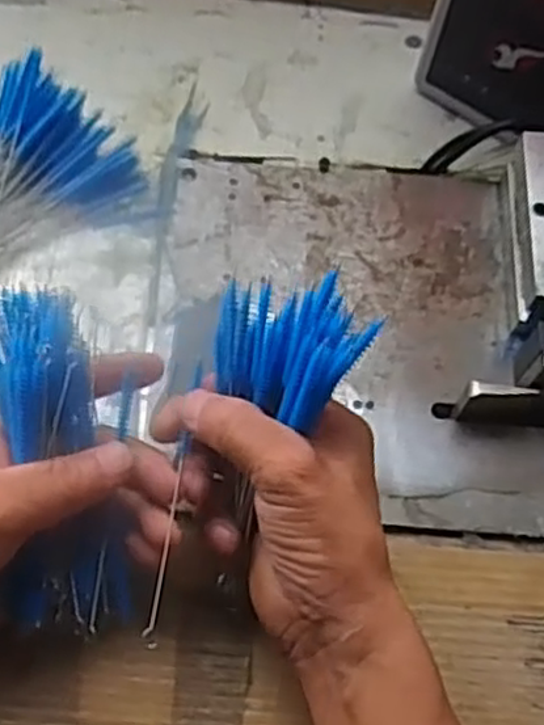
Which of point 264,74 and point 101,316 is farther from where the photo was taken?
point 264,74

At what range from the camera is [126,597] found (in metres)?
0.38

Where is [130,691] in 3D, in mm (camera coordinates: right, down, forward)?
(-68, 159, 387)

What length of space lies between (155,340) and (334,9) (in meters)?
0.29

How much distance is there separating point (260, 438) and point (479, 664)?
0.17m

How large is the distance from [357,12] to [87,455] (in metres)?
0.41

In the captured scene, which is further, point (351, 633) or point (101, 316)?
point (101, 316)

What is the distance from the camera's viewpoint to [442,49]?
0.57 meters

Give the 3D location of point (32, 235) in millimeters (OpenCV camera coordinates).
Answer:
(-143, -73, 513)

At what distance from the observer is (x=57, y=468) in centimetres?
35.5

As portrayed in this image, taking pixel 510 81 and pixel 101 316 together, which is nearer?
pixel 101 316

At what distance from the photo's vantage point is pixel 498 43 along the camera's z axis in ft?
1.77

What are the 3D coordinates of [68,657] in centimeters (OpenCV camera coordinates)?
(-10.0, 14.5, 39.3)

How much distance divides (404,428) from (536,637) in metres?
0.13

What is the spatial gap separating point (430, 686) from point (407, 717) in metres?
0.02

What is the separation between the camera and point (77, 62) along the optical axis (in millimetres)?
592

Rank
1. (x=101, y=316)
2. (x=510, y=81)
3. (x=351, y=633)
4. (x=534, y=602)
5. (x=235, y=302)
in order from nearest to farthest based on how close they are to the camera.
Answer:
(x=351, y=633), (x=235, y=302), (x=534, y=602), (x=101, y=316), (x=510, y=81)

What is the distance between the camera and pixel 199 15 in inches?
24.30

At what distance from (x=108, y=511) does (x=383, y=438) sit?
161mm

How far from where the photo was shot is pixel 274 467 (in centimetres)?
33.8

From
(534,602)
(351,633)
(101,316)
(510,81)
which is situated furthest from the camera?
(510,81)

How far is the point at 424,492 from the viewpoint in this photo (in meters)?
0.45

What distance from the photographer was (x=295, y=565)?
0.34 metres
